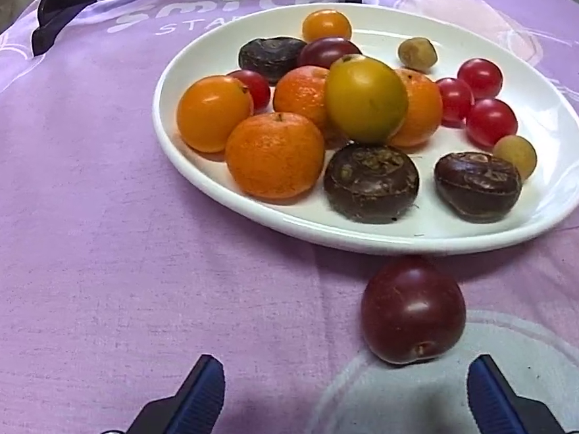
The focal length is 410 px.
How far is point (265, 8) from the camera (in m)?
0.33
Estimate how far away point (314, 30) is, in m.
0.26
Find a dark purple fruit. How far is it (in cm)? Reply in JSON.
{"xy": [414, 314], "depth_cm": 13.3}
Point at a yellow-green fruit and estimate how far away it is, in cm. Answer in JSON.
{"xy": [367, 100], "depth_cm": 16.3}
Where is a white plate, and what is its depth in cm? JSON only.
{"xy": [556, 187], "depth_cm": 19.5}
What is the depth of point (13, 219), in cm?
16.9
